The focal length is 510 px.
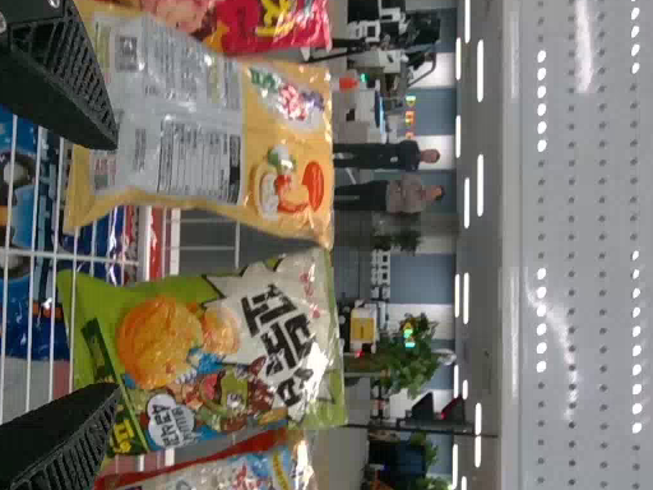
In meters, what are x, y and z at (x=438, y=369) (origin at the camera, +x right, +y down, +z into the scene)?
(1.716, 1.924, 7.722)

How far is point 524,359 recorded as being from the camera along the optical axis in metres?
0.433

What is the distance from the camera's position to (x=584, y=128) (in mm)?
442

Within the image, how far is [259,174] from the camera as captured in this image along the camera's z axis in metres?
0.414

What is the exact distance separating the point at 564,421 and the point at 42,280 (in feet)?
1.569

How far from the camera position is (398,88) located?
8069 millimetres

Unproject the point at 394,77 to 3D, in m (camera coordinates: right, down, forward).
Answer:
(1.081, -2.672, 8.115)

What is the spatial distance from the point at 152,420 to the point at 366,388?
7.836 meters

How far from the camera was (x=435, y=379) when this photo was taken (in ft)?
25.210

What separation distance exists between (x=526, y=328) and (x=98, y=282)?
1.189 feet

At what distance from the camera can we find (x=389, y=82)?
8104 millimetres

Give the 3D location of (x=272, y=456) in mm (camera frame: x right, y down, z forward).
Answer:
(-48, 188, 438)

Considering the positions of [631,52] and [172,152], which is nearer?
[172,152]

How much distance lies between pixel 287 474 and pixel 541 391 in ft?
0.762

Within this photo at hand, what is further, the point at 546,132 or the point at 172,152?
the point at 546,132

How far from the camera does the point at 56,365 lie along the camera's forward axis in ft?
1.548

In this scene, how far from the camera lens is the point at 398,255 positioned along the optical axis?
762.9 cm

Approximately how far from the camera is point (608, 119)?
0.439 m

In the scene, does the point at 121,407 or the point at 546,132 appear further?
the point at 546,132

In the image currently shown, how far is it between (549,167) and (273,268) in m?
0.260
